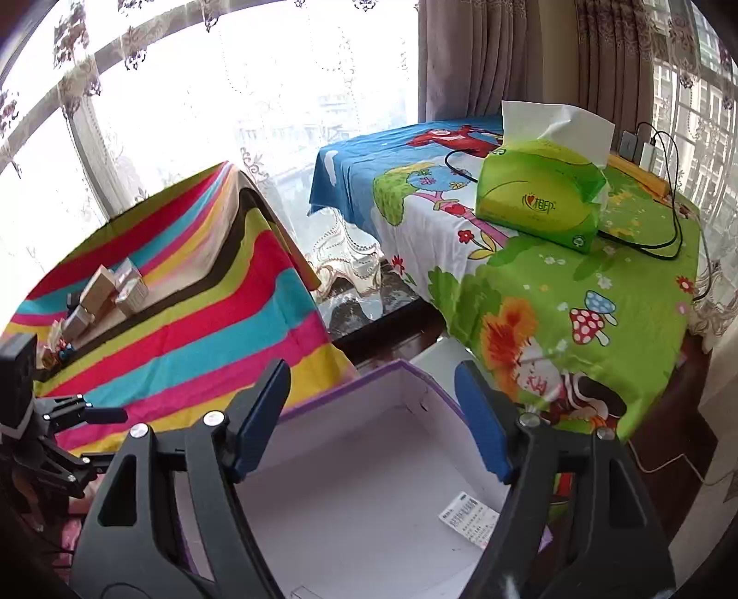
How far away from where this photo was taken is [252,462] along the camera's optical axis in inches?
2.65

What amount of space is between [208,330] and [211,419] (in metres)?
0.358

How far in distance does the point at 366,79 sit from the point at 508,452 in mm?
799

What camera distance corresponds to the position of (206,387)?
29.3 centimetres

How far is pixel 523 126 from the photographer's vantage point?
0.704 ft

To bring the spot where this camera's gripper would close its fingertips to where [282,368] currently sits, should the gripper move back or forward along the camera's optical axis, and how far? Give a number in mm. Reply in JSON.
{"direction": "back", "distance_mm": 27}

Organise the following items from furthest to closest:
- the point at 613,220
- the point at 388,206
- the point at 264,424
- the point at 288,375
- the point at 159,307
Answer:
the point at 159,307, the point at 388,206, the point at 613,220, the point at 288,375, the point at 264,424

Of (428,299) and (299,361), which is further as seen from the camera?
(428,299)

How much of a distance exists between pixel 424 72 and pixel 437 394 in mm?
737

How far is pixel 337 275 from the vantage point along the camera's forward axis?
35.41 inches

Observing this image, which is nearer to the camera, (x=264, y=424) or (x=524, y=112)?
(x=264, y=424)

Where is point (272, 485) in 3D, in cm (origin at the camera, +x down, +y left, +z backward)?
(25.4, 12.8, -27.9)

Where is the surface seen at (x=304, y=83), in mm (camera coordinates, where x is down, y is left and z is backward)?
(-505, 170, -558)

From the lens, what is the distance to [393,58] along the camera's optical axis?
0.581 meters

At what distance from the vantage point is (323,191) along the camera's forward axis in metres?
0.583

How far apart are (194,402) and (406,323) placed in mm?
825

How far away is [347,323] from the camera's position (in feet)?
3.006

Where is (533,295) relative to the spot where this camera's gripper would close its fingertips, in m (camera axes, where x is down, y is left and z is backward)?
(-0.030, -0.127, -0.072)

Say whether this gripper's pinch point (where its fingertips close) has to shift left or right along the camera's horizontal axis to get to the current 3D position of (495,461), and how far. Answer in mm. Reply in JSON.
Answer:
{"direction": "right", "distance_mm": 34}

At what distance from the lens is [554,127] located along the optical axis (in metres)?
0.194

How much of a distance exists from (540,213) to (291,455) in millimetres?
378

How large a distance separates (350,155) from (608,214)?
1.434 ft

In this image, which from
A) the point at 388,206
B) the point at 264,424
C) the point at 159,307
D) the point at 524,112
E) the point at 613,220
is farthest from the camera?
the point at 159,307

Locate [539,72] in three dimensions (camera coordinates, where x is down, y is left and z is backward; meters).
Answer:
(-0.648, -0.501, -0.555)

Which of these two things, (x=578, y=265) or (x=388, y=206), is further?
(x=388, y=206)

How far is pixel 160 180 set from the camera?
52.5cm

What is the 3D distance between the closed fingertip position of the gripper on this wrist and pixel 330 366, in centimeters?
17.9
